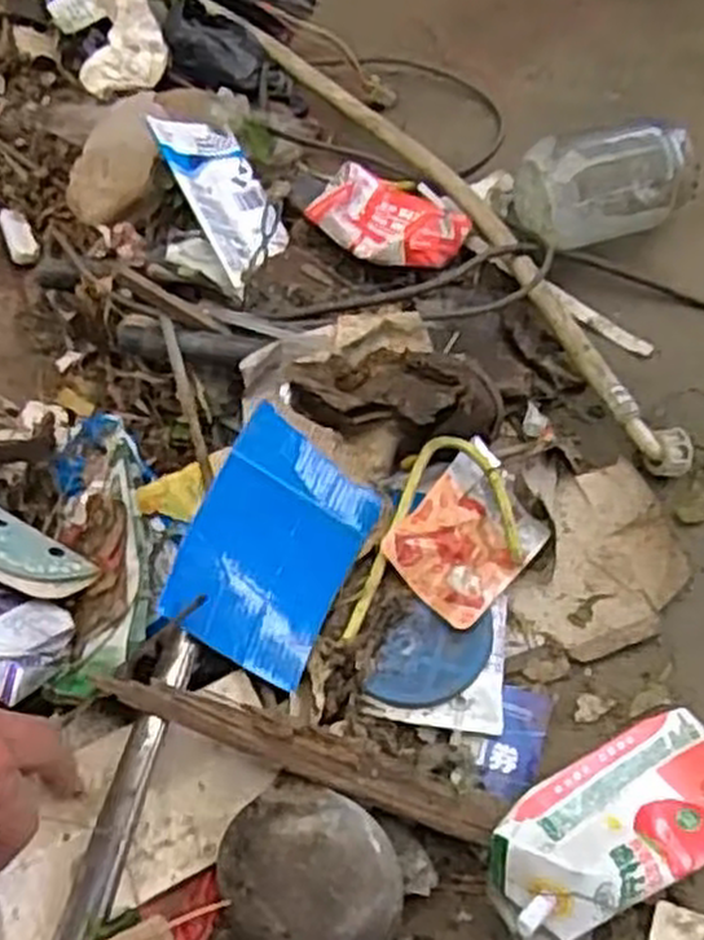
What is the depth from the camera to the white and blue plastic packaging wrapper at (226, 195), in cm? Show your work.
Edges: (148, 116), (243, 291)
True size across the line of sight ≈ 14.2 cm
Apparent size = sqrt((243 - 148)^2 + (291 - 116)^2) = 199 px
Focal length ≈ 950 px
Depth = focal length * true size / apparent size = 950 * 14.2 / 199 = 67.8 cm
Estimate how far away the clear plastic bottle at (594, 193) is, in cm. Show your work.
Edges: (511, 201), (698, 171)
True size across the line of sight ≈ 14.1 cm
Apparent size = sqrt((698 - 511)^2 + (201 - 171)^2) = 189 px
Depth = focal length * true size / apparent size = 950 * 14.1 / 189 = 70.9 cm
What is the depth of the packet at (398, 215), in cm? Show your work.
Edges: (313, 199), (460, 250)
True size across the line of sight ≈ 11.2 cm
Apparent size = sqrt((460 - 313)^2 + (250 - 199)^2) = 156 px
Depth = focal length * true size / apparent size = 950 * 11.2 / 156 = 68.2 cm
